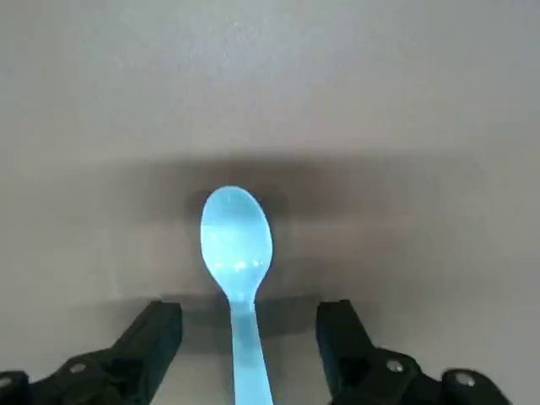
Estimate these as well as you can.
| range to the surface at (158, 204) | 6.0 inches |
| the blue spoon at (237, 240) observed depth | 5.8 inches |
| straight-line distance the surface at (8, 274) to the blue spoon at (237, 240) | 4.7 inches |
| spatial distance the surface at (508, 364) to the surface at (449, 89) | 6.1 inches |
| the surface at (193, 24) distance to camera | 5.1 inches |
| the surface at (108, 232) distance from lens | 6.1 inches |
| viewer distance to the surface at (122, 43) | 5.2 inches |
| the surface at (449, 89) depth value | 5.5 inches |
